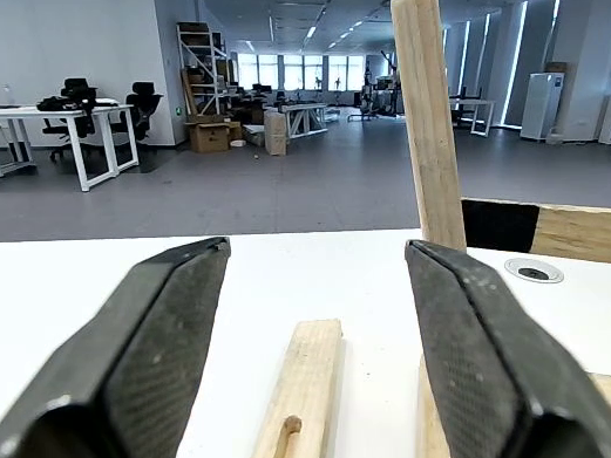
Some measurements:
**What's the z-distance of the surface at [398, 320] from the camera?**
0.319 m

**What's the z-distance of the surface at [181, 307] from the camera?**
0.073 m

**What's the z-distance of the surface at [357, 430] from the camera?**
0.213 m

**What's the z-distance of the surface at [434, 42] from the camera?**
0.148 m

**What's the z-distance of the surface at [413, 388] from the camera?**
0.247 m

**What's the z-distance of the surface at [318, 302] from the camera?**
0.349 m

